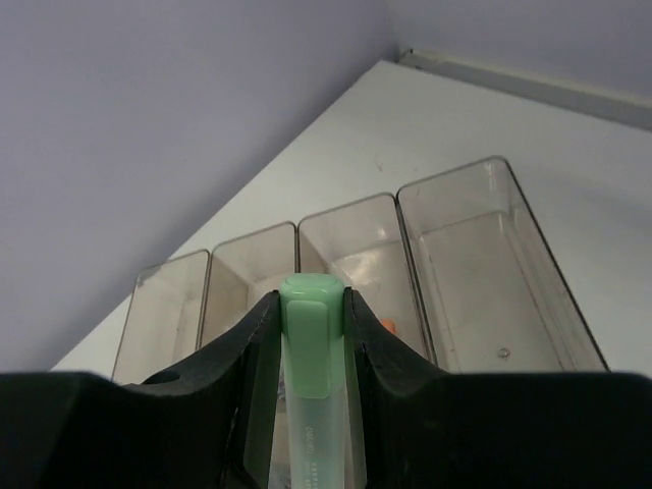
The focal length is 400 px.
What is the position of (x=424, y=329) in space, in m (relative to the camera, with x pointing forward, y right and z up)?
(0.229, 0.055, -0.047)

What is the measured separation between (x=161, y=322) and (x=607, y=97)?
1.472 feet

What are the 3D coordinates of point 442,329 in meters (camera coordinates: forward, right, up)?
(0.282, 0.081, -0.058)

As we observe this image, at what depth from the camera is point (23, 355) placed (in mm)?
434

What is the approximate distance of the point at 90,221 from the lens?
405 mm

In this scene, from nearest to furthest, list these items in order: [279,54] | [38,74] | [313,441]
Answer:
1. [313,441]
2. [38,74]
3. [279,54]

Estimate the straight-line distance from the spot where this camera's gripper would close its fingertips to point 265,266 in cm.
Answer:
20.1

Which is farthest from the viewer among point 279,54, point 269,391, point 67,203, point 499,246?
point 279,54

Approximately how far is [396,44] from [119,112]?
1.143 feet

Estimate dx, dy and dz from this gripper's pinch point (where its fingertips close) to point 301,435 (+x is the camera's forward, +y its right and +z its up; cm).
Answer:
(1.8, -0.6, -5.9)

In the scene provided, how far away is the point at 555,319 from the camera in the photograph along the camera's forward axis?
256 millimetres

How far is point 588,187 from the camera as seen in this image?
0.984 feet

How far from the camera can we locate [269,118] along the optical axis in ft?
1.528

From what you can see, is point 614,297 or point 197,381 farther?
point 614,297

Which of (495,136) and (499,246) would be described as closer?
(499,246)

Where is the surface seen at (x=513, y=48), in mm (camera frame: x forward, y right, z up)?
(402, 188, 201)

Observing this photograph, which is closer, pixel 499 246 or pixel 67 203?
pixel 499 246

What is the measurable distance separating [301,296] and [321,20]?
16.01 inches

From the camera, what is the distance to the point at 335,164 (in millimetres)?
425

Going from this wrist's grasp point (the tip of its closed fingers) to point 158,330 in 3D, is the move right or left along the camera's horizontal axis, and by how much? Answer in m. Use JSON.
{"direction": "left", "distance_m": 0.148}

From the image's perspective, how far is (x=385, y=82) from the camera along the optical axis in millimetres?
475

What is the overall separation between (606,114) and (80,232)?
0.504m

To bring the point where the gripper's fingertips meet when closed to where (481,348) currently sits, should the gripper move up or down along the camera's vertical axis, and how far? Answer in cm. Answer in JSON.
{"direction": "down", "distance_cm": 4.8}

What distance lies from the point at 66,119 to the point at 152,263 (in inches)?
7.02

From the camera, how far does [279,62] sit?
0.439 m

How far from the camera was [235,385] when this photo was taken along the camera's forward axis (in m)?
0.072

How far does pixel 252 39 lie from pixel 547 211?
32.5 centimetres
